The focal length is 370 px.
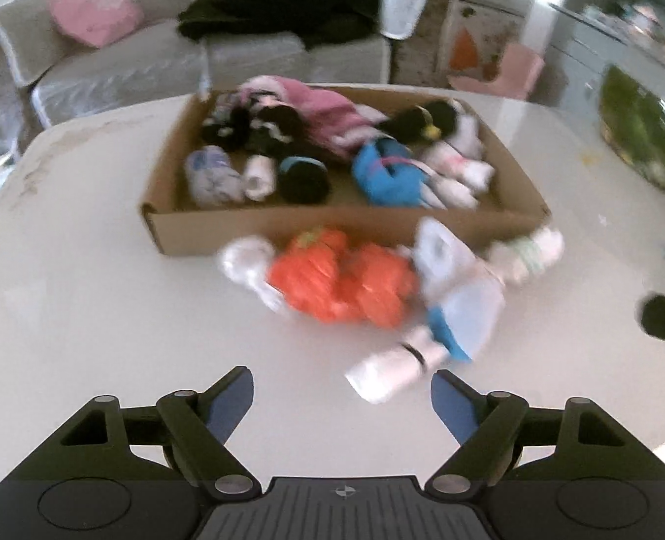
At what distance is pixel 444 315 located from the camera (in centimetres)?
23.0

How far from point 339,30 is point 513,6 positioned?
864 millimetres

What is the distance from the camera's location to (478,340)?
0.222 meters

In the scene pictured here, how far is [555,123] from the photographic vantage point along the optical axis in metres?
0.566

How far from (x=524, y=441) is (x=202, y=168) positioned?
0.997ft

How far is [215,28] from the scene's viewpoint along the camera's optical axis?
940mm

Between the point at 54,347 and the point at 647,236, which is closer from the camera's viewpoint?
the point at 54,347

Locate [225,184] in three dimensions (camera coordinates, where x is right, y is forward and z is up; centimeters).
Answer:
(-8.9, 29.1, 7.2)

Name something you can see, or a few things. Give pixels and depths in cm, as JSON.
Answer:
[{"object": "white roll", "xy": [390, 370], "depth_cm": 20.4}]

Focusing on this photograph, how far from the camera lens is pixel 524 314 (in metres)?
0.266

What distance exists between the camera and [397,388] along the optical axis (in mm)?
206

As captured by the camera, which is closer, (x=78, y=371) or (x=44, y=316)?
(x=78, y=371)

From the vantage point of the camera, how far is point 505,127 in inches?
19.89

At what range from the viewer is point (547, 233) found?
275 millimetres

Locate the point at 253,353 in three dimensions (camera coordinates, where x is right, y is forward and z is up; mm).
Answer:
(-51, 230, -53)

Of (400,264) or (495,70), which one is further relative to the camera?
(495,70)

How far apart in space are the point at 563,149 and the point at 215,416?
61.7 cm

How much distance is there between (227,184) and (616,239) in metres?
0.438
